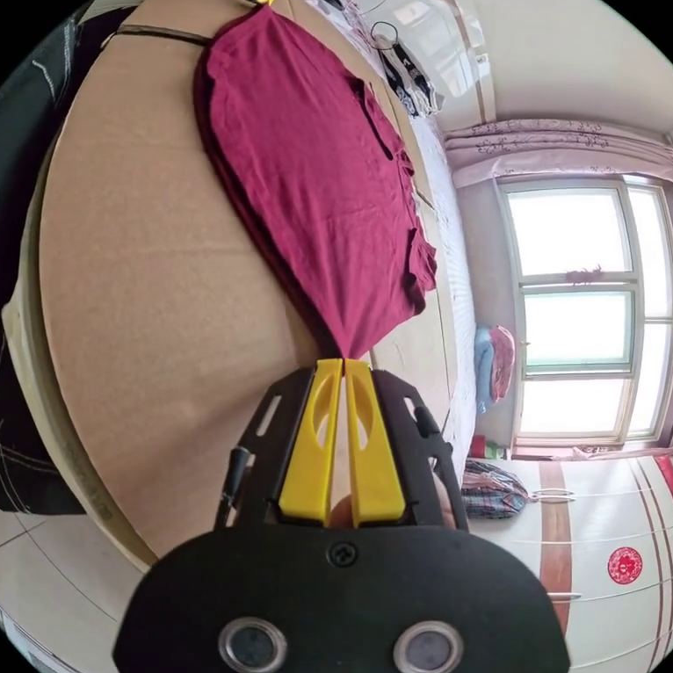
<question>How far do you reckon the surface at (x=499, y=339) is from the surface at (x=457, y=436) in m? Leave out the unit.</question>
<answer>1.54</answer>
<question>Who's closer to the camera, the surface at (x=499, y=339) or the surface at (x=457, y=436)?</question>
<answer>surface at (x=457, y=436)</answer>
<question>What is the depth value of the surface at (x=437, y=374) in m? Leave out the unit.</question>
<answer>0.83</answer>
